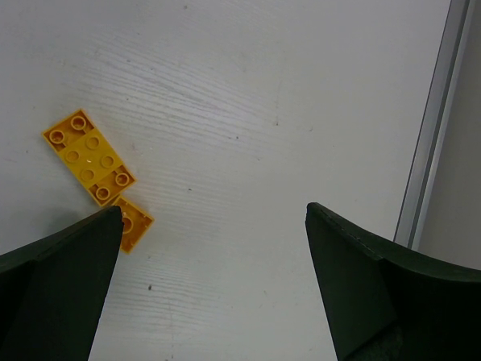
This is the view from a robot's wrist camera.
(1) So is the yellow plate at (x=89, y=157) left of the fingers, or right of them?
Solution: I'm going with left.
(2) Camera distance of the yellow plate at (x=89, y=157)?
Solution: Estimated at 8.6 in.
